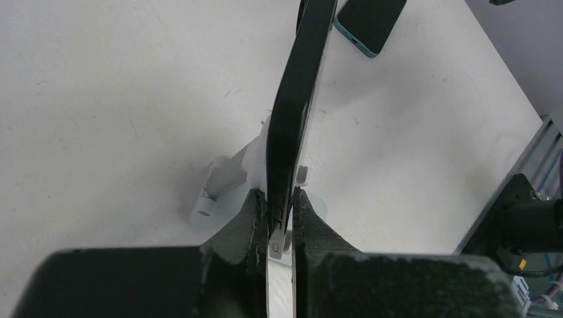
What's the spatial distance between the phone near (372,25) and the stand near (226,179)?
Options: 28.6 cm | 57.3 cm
28.6 cm
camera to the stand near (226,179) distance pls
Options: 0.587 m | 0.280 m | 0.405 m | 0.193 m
0.193 m
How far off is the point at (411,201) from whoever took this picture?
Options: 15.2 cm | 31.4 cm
31.4 cm
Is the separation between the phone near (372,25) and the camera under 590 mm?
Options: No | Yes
Yes
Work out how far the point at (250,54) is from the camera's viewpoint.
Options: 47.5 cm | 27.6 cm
27.6 cm
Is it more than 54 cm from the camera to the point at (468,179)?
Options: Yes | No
No
